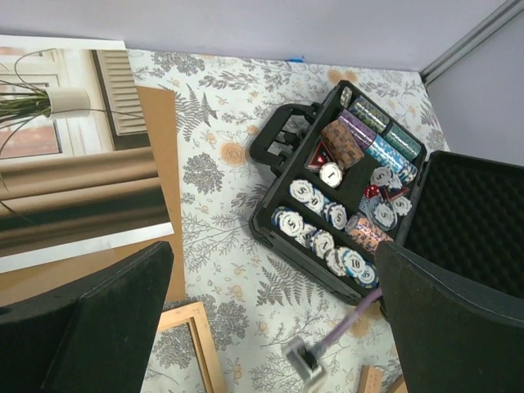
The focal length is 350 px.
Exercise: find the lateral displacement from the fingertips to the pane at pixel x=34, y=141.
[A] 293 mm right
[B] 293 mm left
B
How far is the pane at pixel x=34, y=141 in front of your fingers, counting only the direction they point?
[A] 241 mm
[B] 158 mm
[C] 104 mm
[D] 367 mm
A
